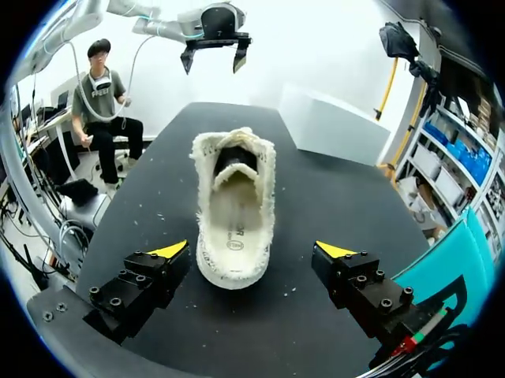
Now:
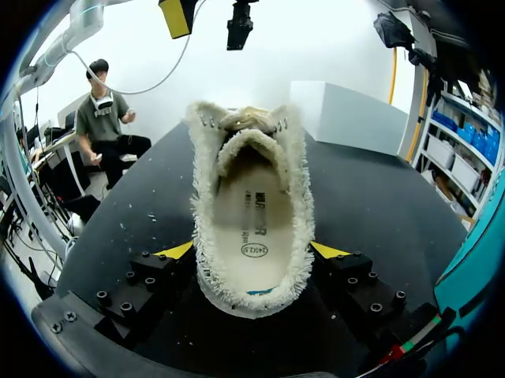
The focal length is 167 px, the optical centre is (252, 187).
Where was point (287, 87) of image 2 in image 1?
[282, 82]
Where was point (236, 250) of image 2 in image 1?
[223, 245]
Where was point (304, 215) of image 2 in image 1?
[267, 227]
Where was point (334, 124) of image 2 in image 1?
[317, 136]
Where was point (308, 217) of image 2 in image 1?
[269, 229]
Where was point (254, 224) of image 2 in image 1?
[236, 228]
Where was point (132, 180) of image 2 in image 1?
[138, 180]
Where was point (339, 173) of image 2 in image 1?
[312, 184]
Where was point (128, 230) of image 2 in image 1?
[141, 225]
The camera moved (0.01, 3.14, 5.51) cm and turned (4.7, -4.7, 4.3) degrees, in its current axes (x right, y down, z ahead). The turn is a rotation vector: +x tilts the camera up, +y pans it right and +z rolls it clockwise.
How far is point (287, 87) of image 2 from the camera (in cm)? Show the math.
Match in image 1: (282, 82)
Lens distortion: too large to triangulate
Depth: about 131.9 cm
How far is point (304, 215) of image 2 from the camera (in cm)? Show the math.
Match in image 1: (267, 227)
Lens distortion: small
With the camera's turn undone = (267, 227) rotated by (-4.7, 4.7, -4.3) degrees = (285, 241)
Shift in y = 241 - 215 = 26 px
Pixels from centre = 241 - 187 = 54 px
Depth = (focal length * move down - pixels from centre * move ahead) / shift = (167 * 3.14 - 54 * 5.51) / 26 = (524.38 - 297.54) / 26 = 226.84 / 26 = 8.7 cm
